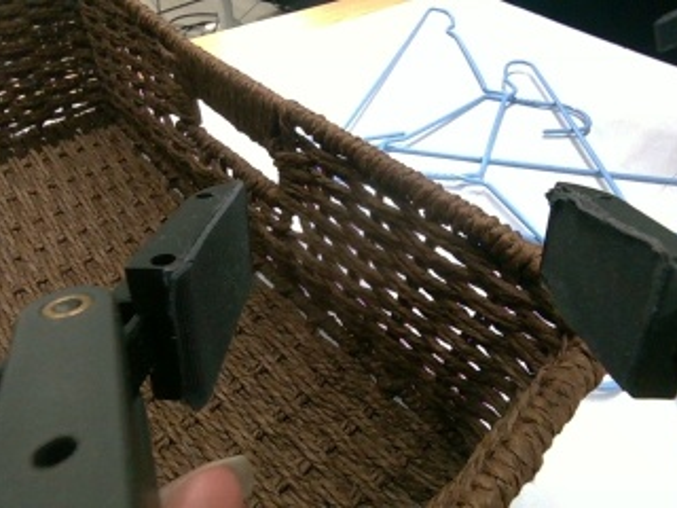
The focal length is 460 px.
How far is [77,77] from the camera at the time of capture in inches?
13.65

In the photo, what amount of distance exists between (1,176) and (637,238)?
1.213ft

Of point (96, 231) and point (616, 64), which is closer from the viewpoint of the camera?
point (96, 231)

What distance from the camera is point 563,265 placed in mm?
98

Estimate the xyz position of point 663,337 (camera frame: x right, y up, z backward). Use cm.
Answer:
(5.5, -1.4, -7.3)

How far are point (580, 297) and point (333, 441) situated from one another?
14.5 centimetres

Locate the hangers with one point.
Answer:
(513,128)

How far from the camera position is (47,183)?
31.6 centimetres

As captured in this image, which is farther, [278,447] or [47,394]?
[278,447]

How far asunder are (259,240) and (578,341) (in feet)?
0.618

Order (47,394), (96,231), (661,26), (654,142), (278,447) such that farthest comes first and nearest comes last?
(654,142) > (661,26) > (96,231) > (278,447) > (47,394)

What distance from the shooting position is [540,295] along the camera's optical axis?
0.132 meters

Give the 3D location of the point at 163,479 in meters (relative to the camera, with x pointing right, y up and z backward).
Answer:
(-0.071, -0.093, -0.193)

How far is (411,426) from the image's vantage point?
0.210 metres

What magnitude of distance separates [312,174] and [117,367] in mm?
143

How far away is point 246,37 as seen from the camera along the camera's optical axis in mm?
532

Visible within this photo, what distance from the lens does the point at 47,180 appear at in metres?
0.318

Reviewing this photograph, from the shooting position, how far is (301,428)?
20.9 cm
